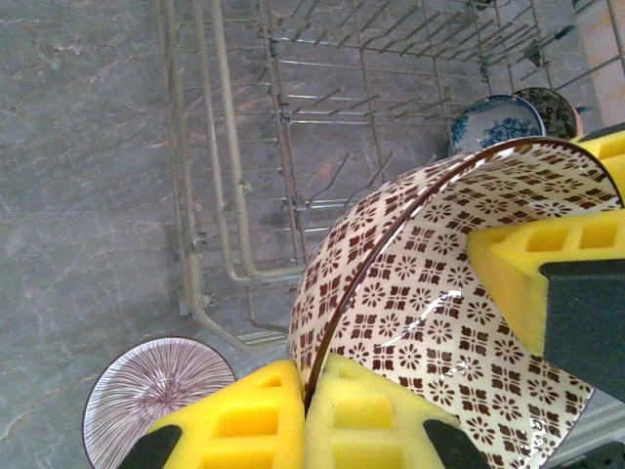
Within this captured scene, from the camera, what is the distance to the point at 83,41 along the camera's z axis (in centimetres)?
37.1

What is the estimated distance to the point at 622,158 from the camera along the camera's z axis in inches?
4.61

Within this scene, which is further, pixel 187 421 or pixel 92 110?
pixel 92 110

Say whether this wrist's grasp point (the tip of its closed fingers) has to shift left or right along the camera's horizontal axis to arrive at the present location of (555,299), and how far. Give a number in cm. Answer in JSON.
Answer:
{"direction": "right", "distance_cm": 6.3}

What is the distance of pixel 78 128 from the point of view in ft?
1.17

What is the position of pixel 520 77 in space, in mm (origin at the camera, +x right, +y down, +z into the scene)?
(341, -252, 609)

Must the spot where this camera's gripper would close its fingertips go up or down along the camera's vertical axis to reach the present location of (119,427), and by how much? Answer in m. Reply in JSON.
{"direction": "down", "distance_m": 0.119}

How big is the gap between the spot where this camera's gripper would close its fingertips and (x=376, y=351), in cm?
6.0

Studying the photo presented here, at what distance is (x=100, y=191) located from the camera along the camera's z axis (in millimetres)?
353

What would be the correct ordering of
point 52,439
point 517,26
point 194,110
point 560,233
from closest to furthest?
point 560,233
point 52,439
point 194,110
point 517,26

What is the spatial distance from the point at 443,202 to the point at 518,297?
39 mm

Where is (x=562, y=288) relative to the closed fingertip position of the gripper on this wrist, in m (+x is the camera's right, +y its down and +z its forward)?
(0.062, -0.021, 0.002)

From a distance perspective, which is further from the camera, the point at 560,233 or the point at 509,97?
the point at 509,97

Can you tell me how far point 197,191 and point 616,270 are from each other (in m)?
0.35

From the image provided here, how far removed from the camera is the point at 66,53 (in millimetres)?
363

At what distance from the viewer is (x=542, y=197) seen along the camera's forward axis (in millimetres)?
122

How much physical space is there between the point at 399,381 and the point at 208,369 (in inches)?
9.04

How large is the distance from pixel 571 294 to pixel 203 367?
0.30 meters

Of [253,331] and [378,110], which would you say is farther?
[378,110]

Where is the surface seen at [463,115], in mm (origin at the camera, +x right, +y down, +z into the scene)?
(196, -150, 481)

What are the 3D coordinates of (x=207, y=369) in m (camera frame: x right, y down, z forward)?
(-0.087, 0.117, 0.332)

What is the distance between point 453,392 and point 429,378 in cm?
1.0

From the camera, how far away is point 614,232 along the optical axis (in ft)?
0.32

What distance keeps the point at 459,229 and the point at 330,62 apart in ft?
1.30

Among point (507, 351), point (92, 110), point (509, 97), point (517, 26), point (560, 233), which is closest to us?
point (560, 233)

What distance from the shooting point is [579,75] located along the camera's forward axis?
2.199 feet

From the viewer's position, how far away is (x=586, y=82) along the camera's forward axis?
2.213 ft
